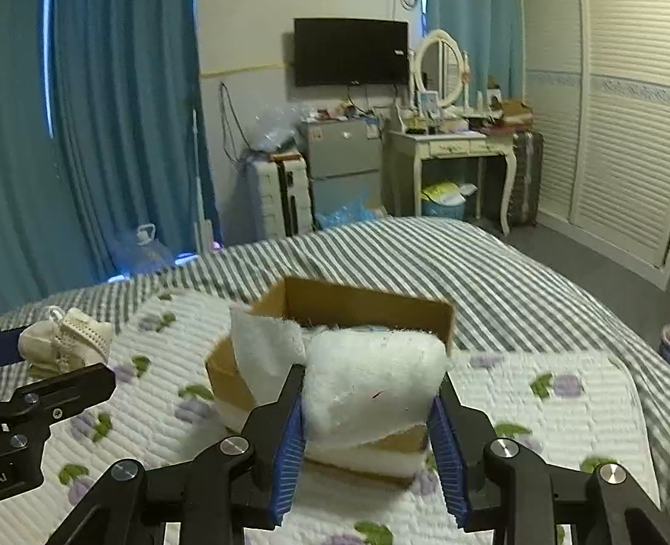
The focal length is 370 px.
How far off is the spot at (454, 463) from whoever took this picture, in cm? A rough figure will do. 7 centimeters
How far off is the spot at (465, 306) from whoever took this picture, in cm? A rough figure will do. 56 centimeters
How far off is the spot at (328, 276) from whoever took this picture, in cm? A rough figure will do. 66 centimeters
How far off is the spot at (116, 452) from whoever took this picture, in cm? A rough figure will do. 36 centimeters
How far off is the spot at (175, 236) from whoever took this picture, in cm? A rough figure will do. 223 centimeters
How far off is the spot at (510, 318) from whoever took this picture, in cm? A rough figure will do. 51 centimeters
